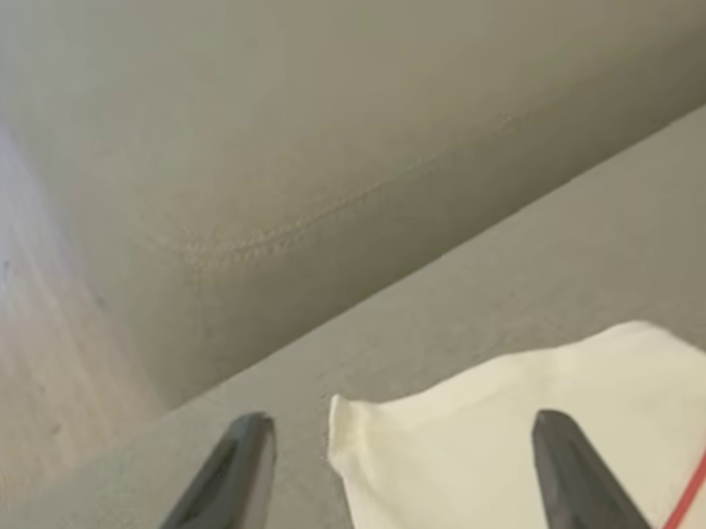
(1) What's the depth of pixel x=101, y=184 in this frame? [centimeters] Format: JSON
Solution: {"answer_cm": 47.7}
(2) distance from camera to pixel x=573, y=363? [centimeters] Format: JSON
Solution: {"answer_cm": 23.6}
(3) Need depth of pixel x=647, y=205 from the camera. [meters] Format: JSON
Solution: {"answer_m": 0.319}
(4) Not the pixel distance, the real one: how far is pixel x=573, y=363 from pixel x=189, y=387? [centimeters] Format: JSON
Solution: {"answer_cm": 28.6}
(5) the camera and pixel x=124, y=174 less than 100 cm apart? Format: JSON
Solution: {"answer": true}
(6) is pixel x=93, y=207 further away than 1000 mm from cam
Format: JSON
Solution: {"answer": false}
